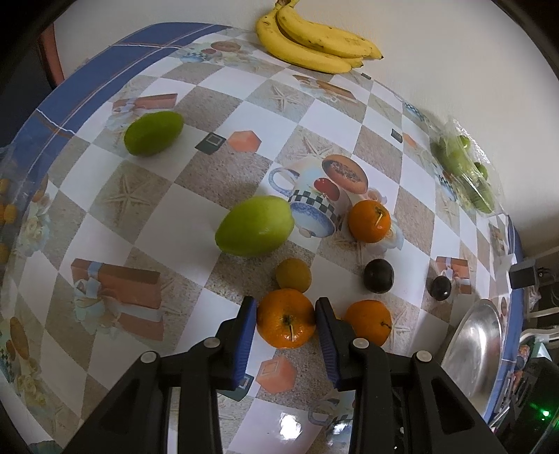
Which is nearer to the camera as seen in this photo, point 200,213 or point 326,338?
point 326,338

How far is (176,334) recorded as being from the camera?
0.131m

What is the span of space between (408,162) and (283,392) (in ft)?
0.972

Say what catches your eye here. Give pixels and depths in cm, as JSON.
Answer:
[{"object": "yellowish little fruit", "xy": [293, 275], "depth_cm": 14.4}, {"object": "checkered tablecloth", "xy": [217, 196], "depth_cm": 16.5}, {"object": "orange", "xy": [287, 323], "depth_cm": 11.7}]

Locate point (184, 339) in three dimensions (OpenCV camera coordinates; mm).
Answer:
(-70, 67, 131)

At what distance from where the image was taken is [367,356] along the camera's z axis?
6.7cm

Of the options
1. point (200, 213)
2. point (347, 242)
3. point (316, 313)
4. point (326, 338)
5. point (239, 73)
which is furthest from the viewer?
point (239, 73)

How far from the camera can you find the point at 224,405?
4.87 inches

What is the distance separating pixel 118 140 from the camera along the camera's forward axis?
15.3cm

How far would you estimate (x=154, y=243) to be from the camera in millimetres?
143

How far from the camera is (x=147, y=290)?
0.133m

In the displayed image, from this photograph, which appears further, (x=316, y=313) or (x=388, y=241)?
(x=388, y=241)

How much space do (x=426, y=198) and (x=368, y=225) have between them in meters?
0.141

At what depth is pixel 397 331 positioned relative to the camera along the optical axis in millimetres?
175

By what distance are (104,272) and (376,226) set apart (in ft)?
0.724

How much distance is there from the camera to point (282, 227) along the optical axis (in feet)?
0.458

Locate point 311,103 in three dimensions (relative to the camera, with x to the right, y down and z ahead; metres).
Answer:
(0.034, -0.174, 0.219)

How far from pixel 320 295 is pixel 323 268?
2.2cm
